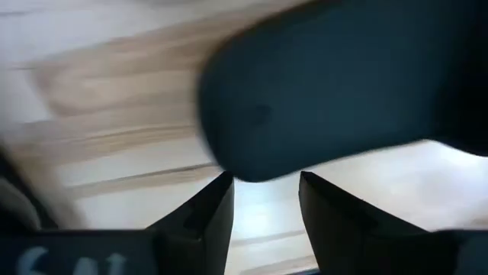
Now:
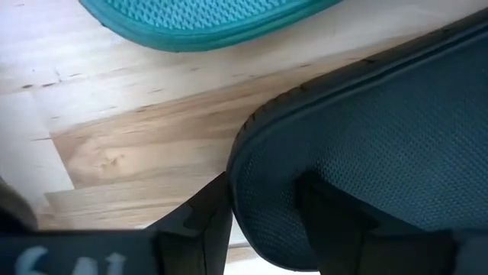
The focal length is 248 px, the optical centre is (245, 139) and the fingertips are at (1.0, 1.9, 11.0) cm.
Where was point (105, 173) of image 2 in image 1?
[82, 103]
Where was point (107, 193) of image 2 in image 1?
[87, 122]
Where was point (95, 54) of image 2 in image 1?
out of view
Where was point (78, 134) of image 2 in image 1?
[55, 64]
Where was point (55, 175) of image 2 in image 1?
[35, 105]
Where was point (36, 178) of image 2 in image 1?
[17, 108]
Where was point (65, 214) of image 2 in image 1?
[47, 142]
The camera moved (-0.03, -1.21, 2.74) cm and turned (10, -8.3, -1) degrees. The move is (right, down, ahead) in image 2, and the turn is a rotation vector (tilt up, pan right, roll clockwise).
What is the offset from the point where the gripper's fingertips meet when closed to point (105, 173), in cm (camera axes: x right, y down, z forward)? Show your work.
In image 1: (82, 103)
Lens distortion: small
With the camera's turn undone = (82, 103) rotated by (-10, 8.3, 1) degrees = (131, 145)
Disparity in y = 145 - 173 = -28 px
Pixels from centre = 145 - 139 = 6 px
Depth = (focal length * move down - pixels from centre * move ahead) / disparity = (248 * (-1.21) - 6 * 2.74) / (-28) = (-300.08 - 16.44) / (-28) = -316.52 / (-28) = 11.3 cm
Right of the camera = (x - centre x) * depth / focal length = (105 - 245) * 11.3 / 248 = -6.4 cm
Down from the camera = (y - centre y) * depth / focal length = (173 - 139) * 11.3 / 248 = 1.5 cm
From the fingertips = (right, down, depth) - fingertips = (-6.4, 1.5, 11.3) - (1.0, 1.9, 11.0) = (-7.4, -0.4, 0.3) cm
Between the fingers? no
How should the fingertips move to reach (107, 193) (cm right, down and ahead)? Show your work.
In image 1: (87, 122)
Lens distortion: small
With the camera's turn undone = (87, 122) rotated by (-10, 8.3, 1) degrees = (133, 163)
Disparity in y = 163 - 193 = -30 px
Pixels from centre = 163 - 139 = 24 px
Depth = (focal length * move down - pixels from centre * move ahead) / disparity = (248 * (-1.21) - 24 * 2.74) / (-30) = (-300.08 - 65.76) / (-30) = -365.84 / (-30) = 12.2 cm
Right of the camera = (x - centre x) * depth / focal length = (107 - 245) * 12.2 / 248 = -6.8 cm
Down from the camera = (y - centre y) * depth / focal length = (193 - 139) * 12.2 / 248 = 2.7 cm
From the fingertips = (right, down, depth) - fingertips = (-6.8, 2.7, 12.2) - (1.0, 1.9, 11.0) = (-7.8, 0.8, 1.2) cm
Between the fingers? no
